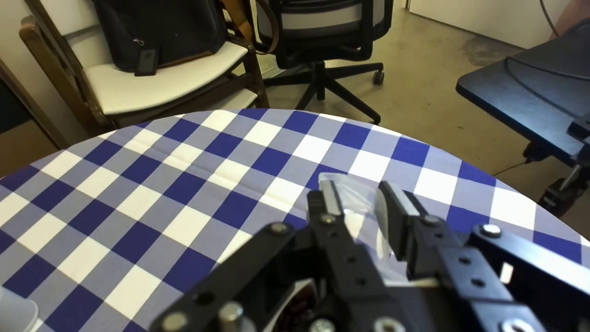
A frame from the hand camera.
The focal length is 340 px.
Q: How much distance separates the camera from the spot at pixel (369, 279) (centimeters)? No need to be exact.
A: 9
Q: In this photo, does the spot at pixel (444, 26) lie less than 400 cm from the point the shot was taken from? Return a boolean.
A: True
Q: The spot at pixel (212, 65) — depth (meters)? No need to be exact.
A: 0.95
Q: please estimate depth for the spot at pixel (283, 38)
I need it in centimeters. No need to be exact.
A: 124
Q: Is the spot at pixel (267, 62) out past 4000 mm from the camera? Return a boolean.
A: False
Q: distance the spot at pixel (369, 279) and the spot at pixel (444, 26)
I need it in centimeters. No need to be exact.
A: 250
